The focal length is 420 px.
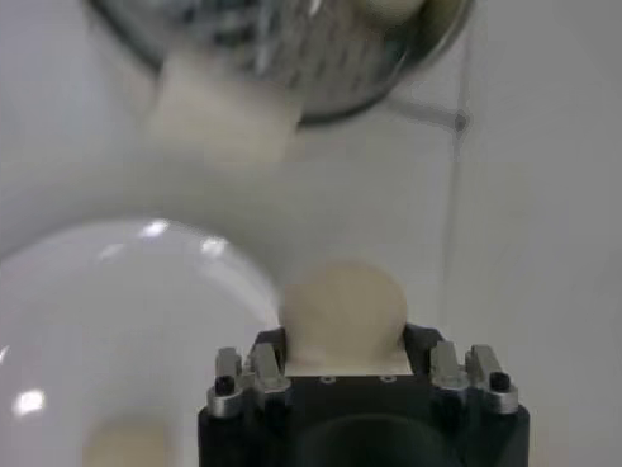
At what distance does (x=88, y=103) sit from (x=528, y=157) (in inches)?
18.23

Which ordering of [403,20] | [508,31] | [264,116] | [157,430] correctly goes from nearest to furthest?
[264,116]
[403,20]
[157,430]
[508,31]

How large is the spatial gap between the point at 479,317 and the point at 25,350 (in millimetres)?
465

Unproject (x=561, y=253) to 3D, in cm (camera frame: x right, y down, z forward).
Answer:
(25.3, 2.0, 40.8)

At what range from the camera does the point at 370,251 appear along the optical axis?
1.660 ft

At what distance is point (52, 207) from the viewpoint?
1.266 ft

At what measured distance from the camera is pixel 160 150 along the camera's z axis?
1.390 feet

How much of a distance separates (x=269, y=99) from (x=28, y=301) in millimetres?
277

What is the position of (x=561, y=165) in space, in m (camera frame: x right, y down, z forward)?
(0.263, -0.071, 0.425)

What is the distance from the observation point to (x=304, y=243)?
1.558ft

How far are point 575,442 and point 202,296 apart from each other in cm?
37.6

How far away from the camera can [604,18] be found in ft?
1.360

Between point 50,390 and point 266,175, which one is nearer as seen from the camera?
point 50,390

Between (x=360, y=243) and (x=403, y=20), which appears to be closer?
(x=403, y=20)

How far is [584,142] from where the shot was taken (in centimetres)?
40.8

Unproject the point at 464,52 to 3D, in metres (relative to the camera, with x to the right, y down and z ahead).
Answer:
(0.215, -0.253, 0.578)

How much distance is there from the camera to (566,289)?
396 millimetres

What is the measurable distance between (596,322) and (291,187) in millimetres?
330

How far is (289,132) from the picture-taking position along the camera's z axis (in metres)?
0.267

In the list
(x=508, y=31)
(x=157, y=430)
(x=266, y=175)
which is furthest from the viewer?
(x=508, y=31)

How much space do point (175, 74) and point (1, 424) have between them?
329mm

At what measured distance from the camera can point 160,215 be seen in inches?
16.51

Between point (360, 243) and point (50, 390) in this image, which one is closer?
point (50, 390)
